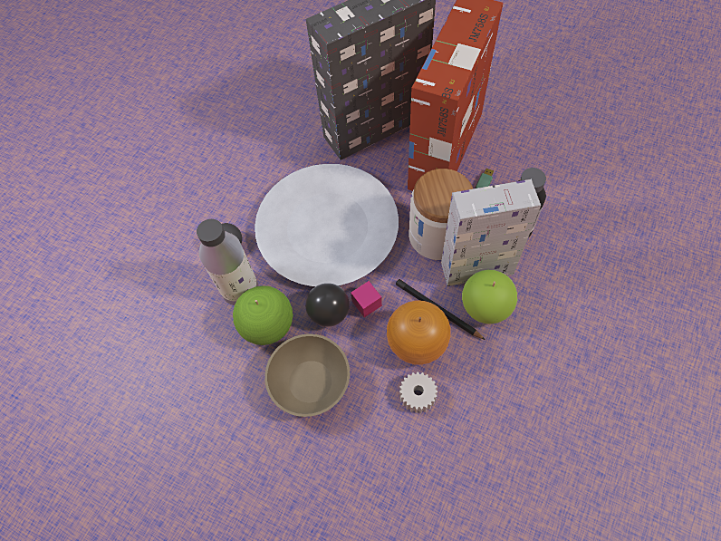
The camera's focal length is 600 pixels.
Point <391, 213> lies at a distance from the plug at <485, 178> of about 150mm.
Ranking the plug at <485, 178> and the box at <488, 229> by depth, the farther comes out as the plug.
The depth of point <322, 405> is 737mm.
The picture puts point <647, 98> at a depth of 950mm.
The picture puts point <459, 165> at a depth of 908mm.
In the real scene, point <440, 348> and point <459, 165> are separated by 316mm, point to point.
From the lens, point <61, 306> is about 829mm away.
